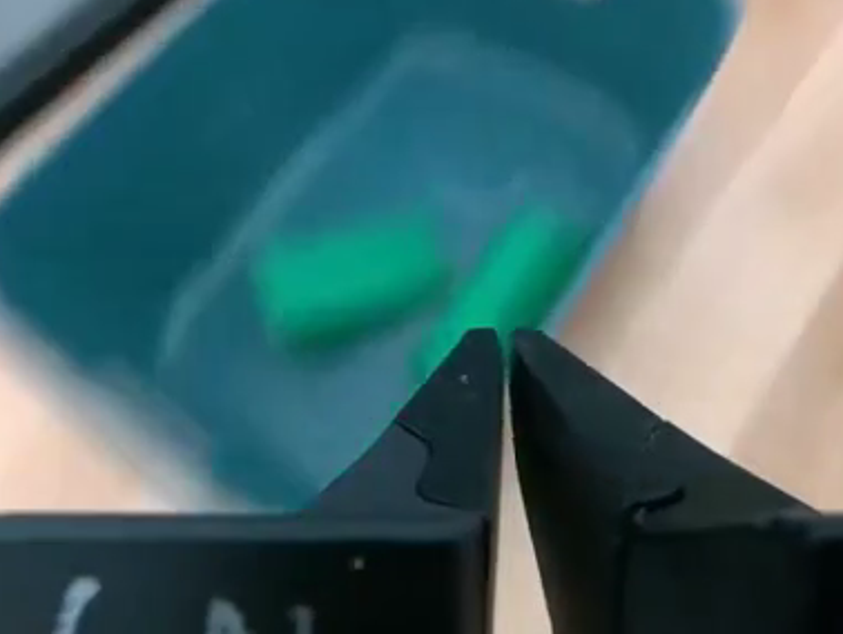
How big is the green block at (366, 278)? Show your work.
Actual span ≈ 6.4 cm
Endpoints: (258, 302), (446, 262)
Apparent span = √((446 - 258)² + (302 - 262)²) = 192 px
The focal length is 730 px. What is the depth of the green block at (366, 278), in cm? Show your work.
Depth = focal length × actual span / apparent span = 730 × 6.4 / 192 = 24.3 cm
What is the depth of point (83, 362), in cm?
19.5
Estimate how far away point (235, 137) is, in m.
0.251
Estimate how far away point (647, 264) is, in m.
0.248
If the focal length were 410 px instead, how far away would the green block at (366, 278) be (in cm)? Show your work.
Depth = focal length × actual span / apparent span = 410 × 6.4 / 192 = 13.7 cm
